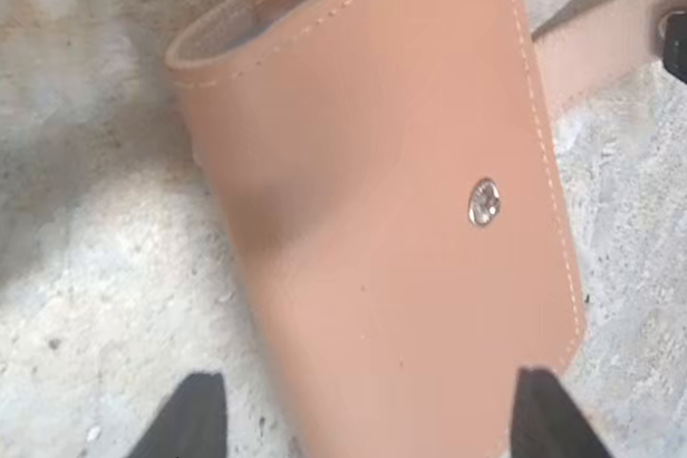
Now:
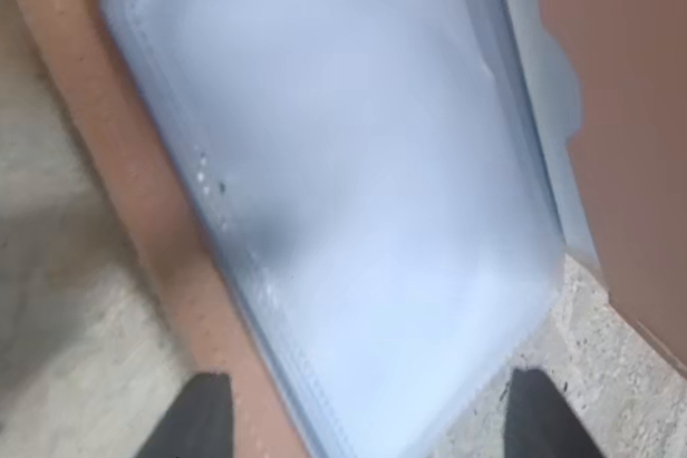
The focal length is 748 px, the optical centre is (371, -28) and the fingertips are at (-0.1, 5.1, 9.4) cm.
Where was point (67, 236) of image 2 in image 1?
[102, 181]
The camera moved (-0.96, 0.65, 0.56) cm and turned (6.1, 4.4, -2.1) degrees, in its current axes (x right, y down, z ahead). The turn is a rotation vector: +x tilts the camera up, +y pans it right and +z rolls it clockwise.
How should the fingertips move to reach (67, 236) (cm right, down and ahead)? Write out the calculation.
Same point in image 1: (102, 181)
Lens distortion: small
With the camera's turn undone = (102, 181) rotated by (-6.1, -4.4, 2.1) degrees = (14, 266)
Parallax in x = 14 - 67 = -53 px
Pixels from centre = 14 - 371 = -357 px
Depth = (focal length * move right - pixels from centre * move ahead) / parallax = (748 * (-0.96) - (-357) * 0.56) / (-53) = (-718.08 - (-199.92)) / (-53) = -518.16 / (-53) = 9.8 cm
Right of the camera ≈ -4.0 cm
Down from the camera ≈ 3.2 cm
Offset = (right, down, depth) - fingertips = (-4.0, 3.2, 9.8) - (-0.1, 5.1, 9.4) = (-3.9, -1.9, 0.4) cm
Between the fingers? maybe
